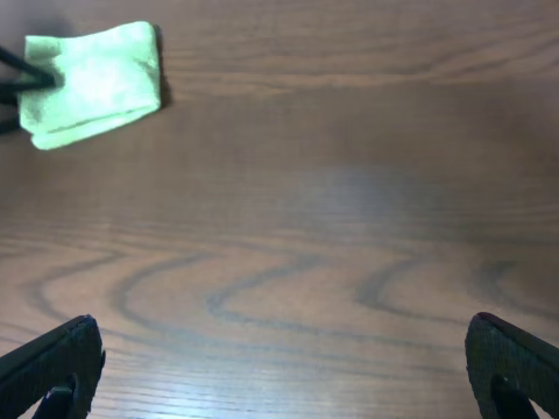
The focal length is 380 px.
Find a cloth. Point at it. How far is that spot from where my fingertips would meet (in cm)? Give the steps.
Where the fingertips would meet: at (276, 346), depth ≈ 9.5 cm
Cloth: at (103, 64), depth ≈ 41.5 cm
Ahead = object depth − fingertip depth = 41.5 − 9.5 = 32.0 cm
Right of the fingertips ≈ -19.2 cm
Down from the fingertips ≈ -19.3 cm
Straight-line distance = √(ahead² + right² + down²) = √(32.0² + (-19.2)² + (-19.3)²) = 42.0 cm
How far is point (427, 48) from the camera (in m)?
0.39
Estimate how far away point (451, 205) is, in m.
0.33
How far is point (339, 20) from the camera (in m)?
0.42
